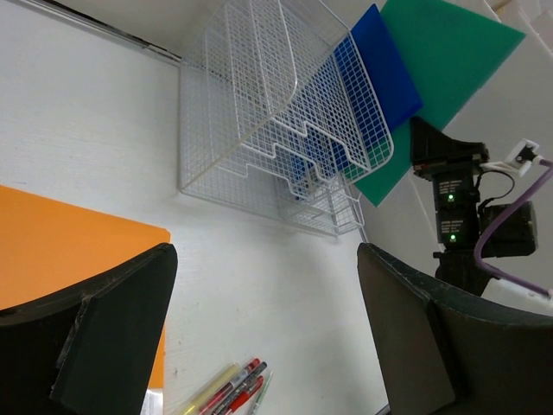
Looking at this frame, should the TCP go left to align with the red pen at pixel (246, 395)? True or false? True
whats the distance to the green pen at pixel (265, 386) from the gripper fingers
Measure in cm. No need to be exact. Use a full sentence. Right now, the green pen at pixel (265, 386) is 40 centimeters from the gripper tips.
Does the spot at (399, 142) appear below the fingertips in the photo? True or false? False.
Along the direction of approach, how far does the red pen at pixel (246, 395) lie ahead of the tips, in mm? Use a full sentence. Only counting the approach direction, the red pen at pixel (246, 395) is forward of the fingertip plane by 11 millimeters.
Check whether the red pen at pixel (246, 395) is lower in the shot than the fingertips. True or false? True.
